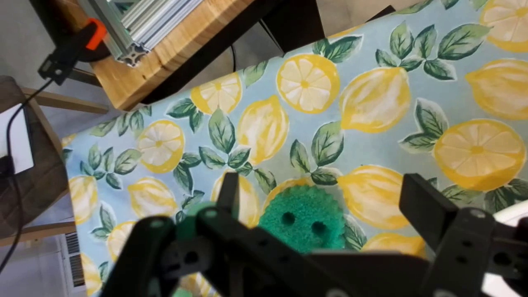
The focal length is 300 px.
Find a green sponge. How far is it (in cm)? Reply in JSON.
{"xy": [301, 218], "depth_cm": 33.0}
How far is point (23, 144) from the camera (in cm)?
91.6
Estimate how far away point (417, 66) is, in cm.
34.1
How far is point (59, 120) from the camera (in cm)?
149.7
